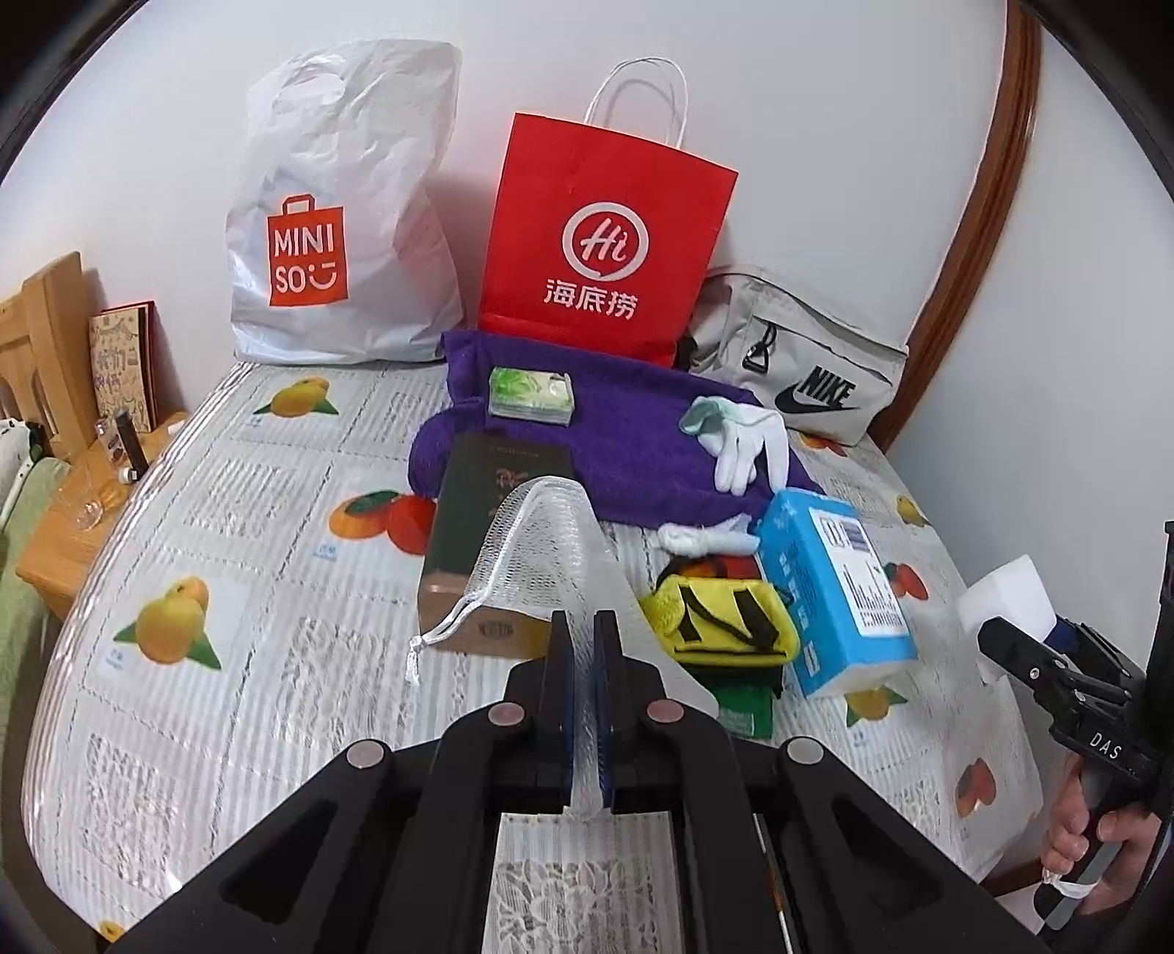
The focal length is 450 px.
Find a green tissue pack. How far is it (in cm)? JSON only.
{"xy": [530, 394], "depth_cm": 39.0}
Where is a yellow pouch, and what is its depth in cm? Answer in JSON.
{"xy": [723, 616], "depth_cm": 27.8}
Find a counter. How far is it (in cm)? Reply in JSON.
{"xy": [243, 469], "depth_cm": 28.2}
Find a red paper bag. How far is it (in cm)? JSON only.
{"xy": [608, 227], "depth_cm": 38.1}
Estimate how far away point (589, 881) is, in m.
0.17
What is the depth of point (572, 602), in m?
0.14
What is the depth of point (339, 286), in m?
0.32
